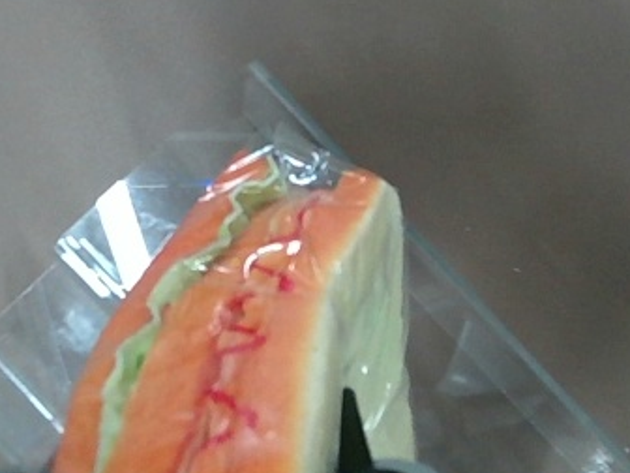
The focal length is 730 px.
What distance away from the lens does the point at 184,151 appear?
34.6cm

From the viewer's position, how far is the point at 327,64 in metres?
0.348

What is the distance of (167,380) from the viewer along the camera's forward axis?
122 millimetres

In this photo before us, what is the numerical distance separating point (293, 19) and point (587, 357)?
0.223 meters

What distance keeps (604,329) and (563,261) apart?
0.040m

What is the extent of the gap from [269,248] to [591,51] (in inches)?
10.93

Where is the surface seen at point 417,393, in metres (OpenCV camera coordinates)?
(0.050, 0.077, 0.370)

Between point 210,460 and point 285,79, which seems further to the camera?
point 285,79

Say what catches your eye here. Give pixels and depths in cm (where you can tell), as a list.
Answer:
- sandwich [227, 396]: 11.7 cm
- clear acrylic stand [32, 368]

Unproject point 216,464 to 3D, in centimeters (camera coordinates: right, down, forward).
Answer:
(-1.5, 3.4, 11.0)

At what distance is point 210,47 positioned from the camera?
1.122ft

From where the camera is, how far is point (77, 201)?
0.344 m

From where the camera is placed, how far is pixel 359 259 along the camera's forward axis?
14.5 cm

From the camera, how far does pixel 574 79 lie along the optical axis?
35.9cm

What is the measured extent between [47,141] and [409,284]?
19.0cm

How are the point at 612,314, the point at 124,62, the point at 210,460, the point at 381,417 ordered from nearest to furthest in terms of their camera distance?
the point at 210,460 < the point at 381,417 < the point at 124,62 < the point at 612,314

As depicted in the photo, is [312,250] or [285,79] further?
[285,79]

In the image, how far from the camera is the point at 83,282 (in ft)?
1.142
